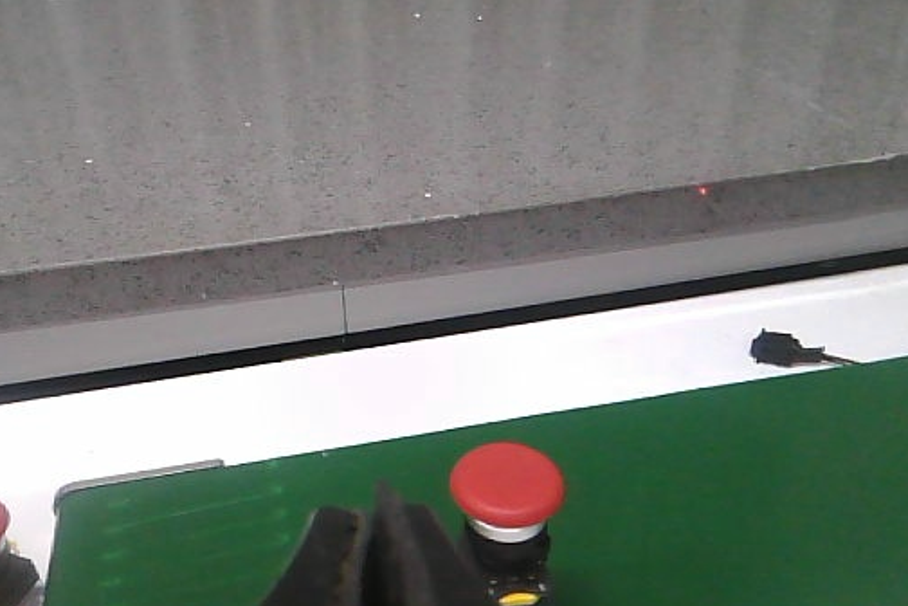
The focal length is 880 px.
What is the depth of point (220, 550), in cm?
38.3
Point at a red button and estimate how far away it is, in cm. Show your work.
Pixel: (505, 482)
Opposite edges: (451, 485), (562, 485)
Apparent size = 562 − 451 = 111 px
True size ≈ 3.9 cm
Distance = focal length × true size / apparent size = 880 × 3.9 / 111 = 30.9 cm
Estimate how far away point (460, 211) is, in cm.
56.0
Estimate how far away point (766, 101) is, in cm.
66.6
